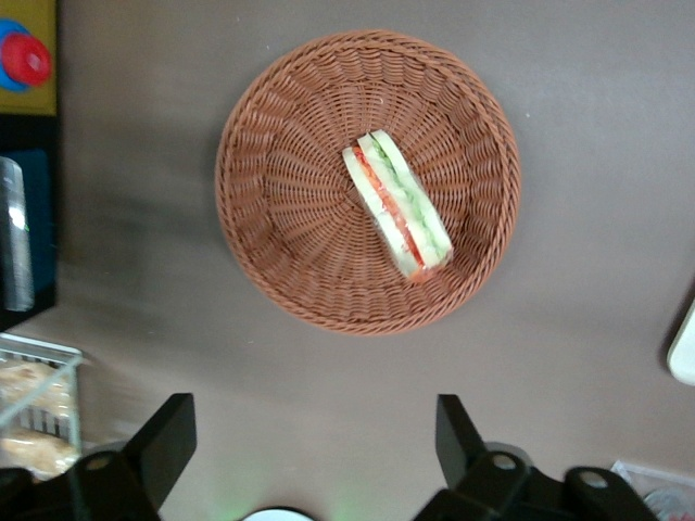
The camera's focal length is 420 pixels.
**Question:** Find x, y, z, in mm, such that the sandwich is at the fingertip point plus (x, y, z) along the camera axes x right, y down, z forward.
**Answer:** (53, -108, 204)

